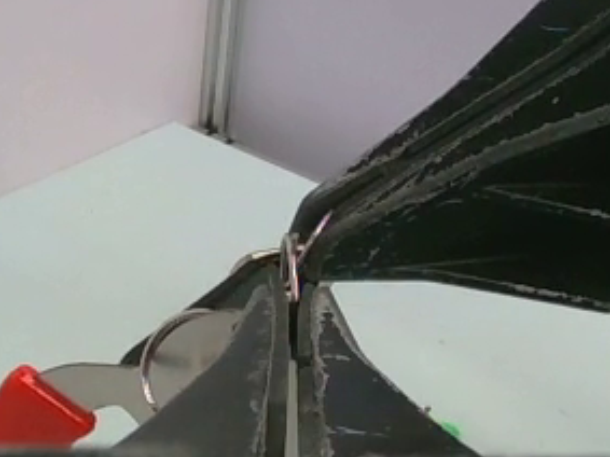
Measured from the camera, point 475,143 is 6.5 in away.
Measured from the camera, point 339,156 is 38.1 in away.
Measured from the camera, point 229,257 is 30.0 in away.
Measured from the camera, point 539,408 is 25.6 in away.
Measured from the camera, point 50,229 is 30.0 in away.
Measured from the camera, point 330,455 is 3.0 in away.
